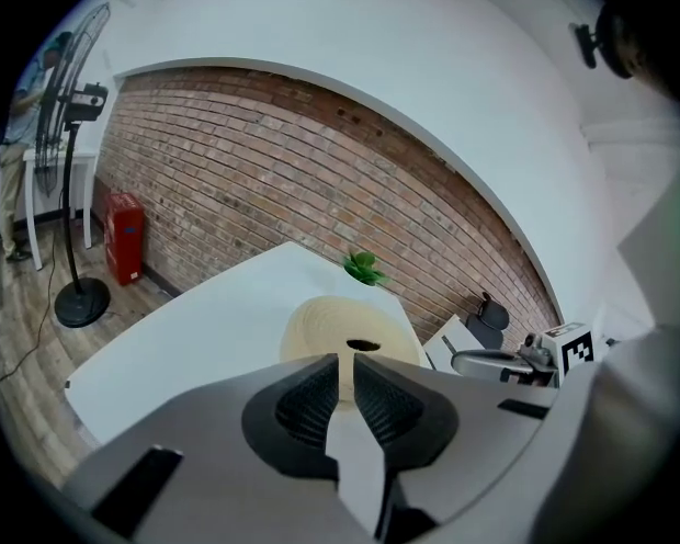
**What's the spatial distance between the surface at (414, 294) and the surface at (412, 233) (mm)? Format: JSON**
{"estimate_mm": 333}

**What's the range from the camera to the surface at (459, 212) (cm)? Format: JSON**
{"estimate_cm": 69.3}

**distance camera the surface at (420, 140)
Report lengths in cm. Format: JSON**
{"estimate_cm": 58.5}

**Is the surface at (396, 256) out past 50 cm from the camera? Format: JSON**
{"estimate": true}

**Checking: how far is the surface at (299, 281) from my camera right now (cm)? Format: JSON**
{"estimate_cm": 48.2}

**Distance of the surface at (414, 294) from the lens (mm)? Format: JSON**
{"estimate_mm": 849}

